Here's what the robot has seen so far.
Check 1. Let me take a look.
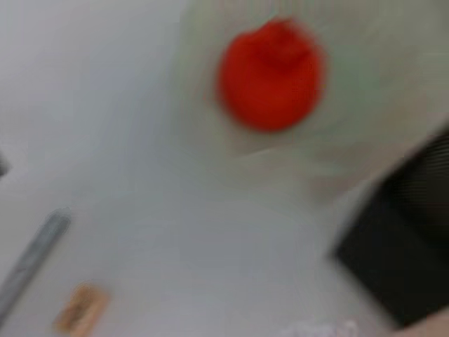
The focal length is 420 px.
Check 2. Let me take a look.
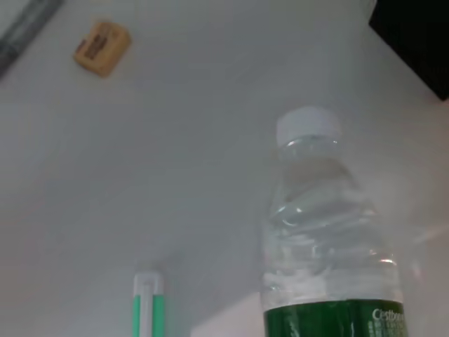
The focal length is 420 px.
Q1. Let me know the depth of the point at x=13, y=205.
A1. Roughly 249 mm.

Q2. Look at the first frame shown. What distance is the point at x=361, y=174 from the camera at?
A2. 329 mm, roughly.

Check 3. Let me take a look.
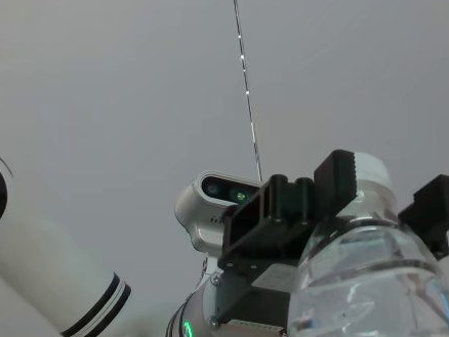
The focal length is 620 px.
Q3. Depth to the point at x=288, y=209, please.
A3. 288 mm, roughly.

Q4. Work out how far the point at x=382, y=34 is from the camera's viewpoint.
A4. It's 824 mm away.

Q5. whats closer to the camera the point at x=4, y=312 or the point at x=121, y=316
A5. The point at x=121, y=316 is closer.

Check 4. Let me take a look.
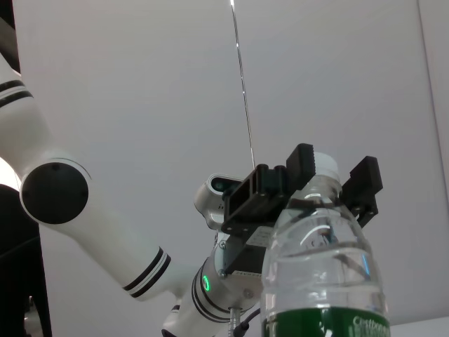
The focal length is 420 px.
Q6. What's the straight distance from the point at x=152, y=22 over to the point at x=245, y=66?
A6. 193 mm

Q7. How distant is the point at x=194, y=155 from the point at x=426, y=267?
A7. My estimate is 497 mm.

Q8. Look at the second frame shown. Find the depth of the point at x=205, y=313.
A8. I'd say 225 mm.

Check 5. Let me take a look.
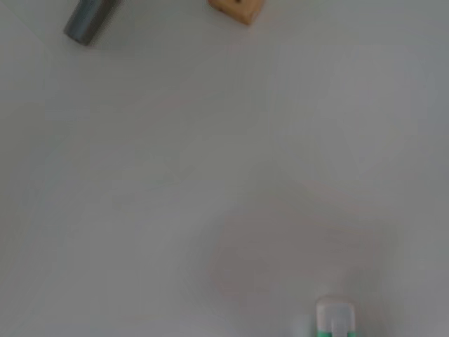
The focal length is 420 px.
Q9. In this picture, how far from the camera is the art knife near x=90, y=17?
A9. Somewhere near 191 mm.

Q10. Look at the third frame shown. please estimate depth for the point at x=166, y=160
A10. Around 798 mm.

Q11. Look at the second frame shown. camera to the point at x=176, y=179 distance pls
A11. Looks like 251 mm.

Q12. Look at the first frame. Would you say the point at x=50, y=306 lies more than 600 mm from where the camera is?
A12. no

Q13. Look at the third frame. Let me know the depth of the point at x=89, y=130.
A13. Depth: 790 mm.

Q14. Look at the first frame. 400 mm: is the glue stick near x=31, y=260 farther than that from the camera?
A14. no

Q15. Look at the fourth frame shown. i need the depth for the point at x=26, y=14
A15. Maybe 775 mm.

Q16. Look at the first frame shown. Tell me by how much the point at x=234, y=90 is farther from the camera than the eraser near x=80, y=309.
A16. Close to 46 mm.

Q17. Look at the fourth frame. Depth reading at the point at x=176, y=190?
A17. Roughly 795 mm from the viewpoint.

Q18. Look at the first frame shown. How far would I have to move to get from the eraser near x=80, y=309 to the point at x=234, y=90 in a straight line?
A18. Around 192 mm.

